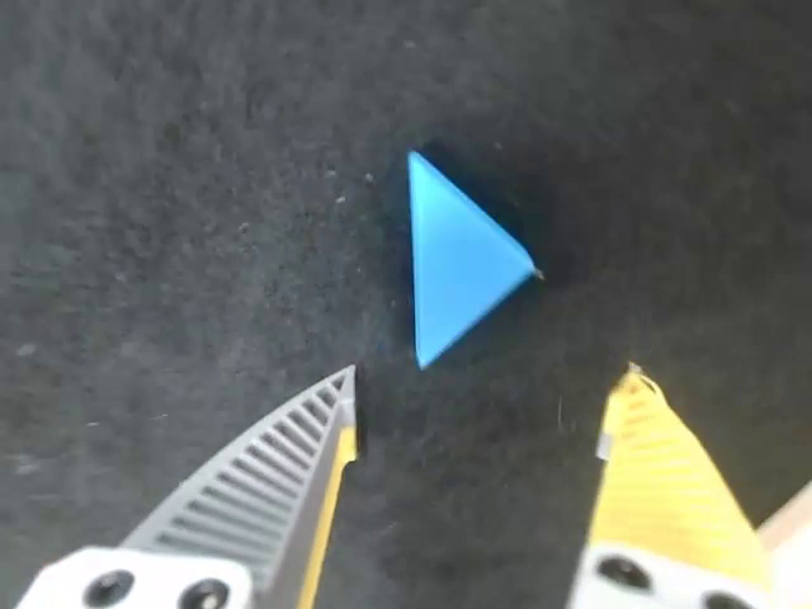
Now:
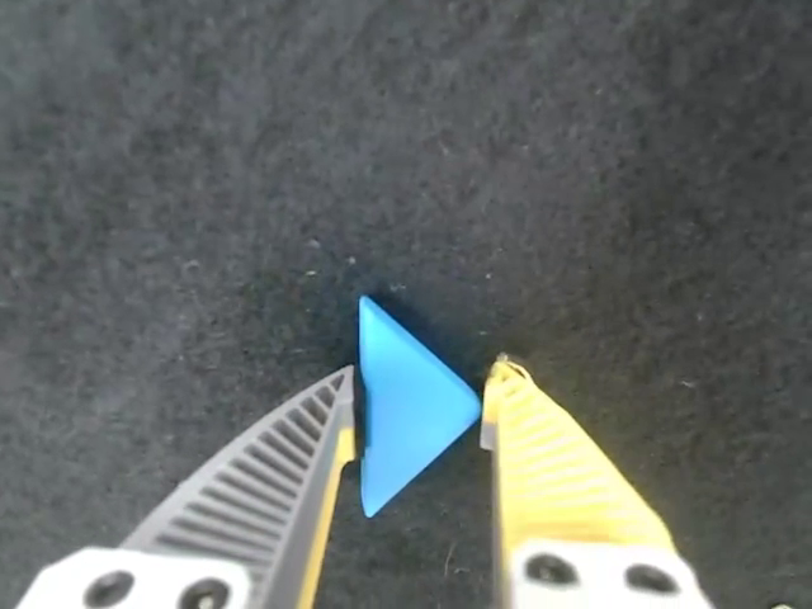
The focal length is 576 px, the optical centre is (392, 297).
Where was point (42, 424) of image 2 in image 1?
[188, 388]
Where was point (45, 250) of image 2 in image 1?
[133, 253]
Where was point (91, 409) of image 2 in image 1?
[218, 366]
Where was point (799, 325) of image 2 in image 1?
out of view
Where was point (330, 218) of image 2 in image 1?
[337, 147]
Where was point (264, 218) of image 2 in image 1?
[284, 167]
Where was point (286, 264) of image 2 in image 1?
[317, 200]
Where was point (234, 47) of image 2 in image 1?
[200, 30]
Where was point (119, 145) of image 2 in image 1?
[150, 148]
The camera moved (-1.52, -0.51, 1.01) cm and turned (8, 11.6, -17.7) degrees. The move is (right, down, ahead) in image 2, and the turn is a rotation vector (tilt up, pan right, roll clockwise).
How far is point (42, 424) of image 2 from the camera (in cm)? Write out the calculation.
Match in image 1: (188, 388)
Lens distortion: small
Corrected for the turn = (188, 388) rotated by (-8, -11.6, 17.7) degrees = (4, 390)
Parallax in x = 4 − 42 = -38 px
Pixels from centre = 4 − 392 = -388 px
Depth = (focal length × move right − pixels from centre × move ahead) / parallax = (576 × (-1.52) − (-388) × 1.01) / (-38) = (-875.52 − (-391.88)) / (-38) = -483.64 / (-38) = 12.7 cm
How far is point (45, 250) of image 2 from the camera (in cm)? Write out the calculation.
Match in image 1: (133, 253)
Lens distortion: small
Corrected for the turn = (133, 253) rotated by (-8, -11.6, 17.7) degrees = (-1, 228)
Parallax in x = -1 − 45 = -46 px
Pixels from centre = -1 − 392 = -393 px
Depth = (focal length × move right − pixels from centre × move ahead) / parallax = (576 × (-1.52) − (-393) × 1.01) / (-46) = (-875.52 − (-396.93)) / (-46) = -478.59 / (-46) = 10.4 cm
